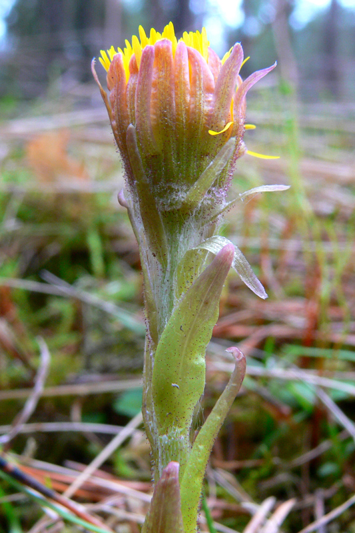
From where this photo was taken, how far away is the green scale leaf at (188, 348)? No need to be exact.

Approx. 2in

